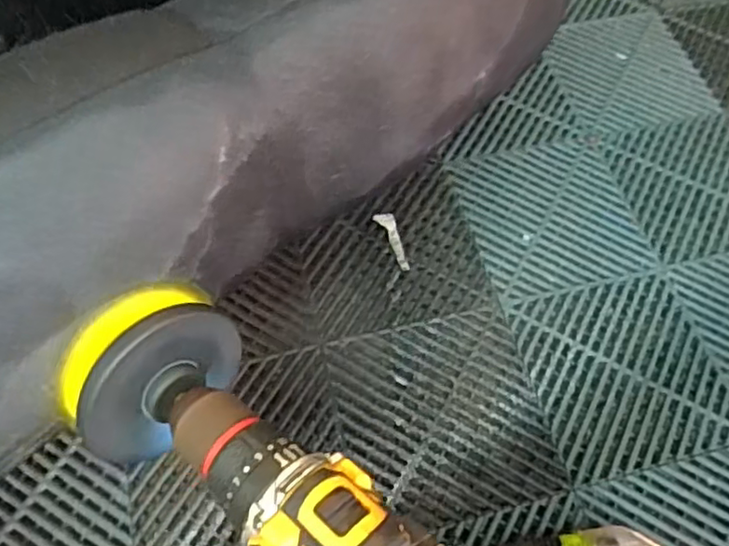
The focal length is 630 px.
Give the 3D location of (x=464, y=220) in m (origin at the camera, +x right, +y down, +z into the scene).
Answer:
(0.117, -0.061, 0.736)

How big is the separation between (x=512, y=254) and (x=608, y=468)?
0.243 metres

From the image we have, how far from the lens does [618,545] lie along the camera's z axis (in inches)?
20.56

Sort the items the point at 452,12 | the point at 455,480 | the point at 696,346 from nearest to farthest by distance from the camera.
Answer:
the point at 452,12 < the point at 455,480 < the point at 696,346

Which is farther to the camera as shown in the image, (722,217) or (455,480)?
(722,217)

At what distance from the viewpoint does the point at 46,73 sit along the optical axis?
0.311 meters

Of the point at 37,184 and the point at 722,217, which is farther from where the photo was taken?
the point at 722,217

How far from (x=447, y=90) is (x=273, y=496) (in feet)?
1.014

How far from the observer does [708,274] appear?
2.339 ft

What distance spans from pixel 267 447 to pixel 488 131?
60.3 centimetres

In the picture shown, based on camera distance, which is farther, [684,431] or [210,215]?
[684,431]

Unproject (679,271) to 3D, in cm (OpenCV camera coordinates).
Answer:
(35.5, -0.2, 71.3)

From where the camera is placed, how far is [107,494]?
574mm

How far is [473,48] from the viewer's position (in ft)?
1.502

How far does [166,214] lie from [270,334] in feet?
1.097

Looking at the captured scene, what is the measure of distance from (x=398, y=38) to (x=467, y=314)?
34.7 centimetres

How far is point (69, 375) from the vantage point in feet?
1.109

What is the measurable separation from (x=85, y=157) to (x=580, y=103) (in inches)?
27.45

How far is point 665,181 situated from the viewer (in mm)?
768

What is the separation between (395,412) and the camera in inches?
24.55

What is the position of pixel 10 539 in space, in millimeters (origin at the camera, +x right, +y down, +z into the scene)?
(-309, 233, 551)

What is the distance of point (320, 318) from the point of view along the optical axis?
0.669 m

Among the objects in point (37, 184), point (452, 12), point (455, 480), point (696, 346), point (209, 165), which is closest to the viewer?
point (37, 184)
